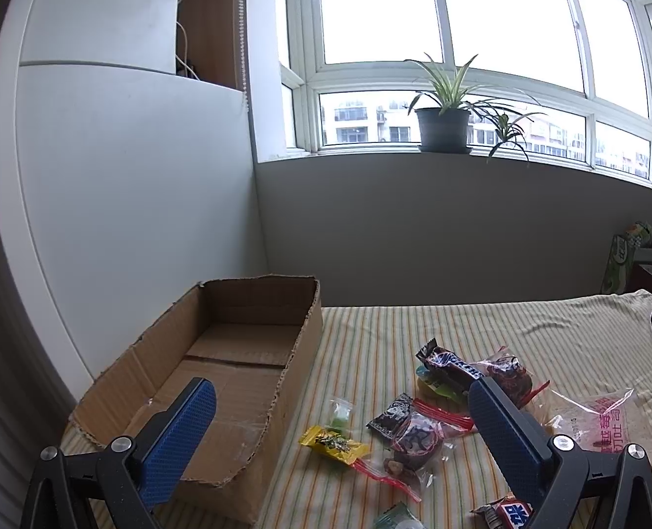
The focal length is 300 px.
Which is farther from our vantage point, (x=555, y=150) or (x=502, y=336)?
(x=555, y=150)

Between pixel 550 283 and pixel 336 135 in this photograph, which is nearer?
pixel 550 283

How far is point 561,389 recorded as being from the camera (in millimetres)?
208

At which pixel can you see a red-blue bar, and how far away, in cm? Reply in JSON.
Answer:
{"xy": [508, 515], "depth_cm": 10.5}

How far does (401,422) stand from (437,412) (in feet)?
0.10

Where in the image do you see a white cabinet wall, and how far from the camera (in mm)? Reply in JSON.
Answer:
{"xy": [127, 211], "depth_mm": 335}

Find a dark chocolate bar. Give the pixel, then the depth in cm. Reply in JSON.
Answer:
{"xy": [449, 361], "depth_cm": 23.7}

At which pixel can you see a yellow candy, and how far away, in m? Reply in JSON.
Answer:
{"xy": [334, 444], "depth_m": 0.190}

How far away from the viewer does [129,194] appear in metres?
0.34

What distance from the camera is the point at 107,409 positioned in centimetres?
19.3

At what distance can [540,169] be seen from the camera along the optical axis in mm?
636

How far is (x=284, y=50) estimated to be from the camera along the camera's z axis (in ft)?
3.79

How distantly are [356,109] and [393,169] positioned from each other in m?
0.86

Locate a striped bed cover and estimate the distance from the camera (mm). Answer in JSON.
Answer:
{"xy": [570, 339], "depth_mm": 270}

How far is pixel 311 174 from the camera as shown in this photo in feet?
2.44

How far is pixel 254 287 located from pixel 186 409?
0.938ft

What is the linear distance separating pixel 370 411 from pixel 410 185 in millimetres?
608

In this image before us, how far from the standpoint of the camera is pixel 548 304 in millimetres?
343

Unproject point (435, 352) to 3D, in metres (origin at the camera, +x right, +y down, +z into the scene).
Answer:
(0.101, 0.080, 0.257)

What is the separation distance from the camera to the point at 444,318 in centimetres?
34.9

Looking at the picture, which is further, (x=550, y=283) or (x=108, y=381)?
(x=550, y=283)

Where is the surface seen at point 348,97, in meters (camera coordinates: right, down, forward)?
(0.103, -0.838, 1.349)
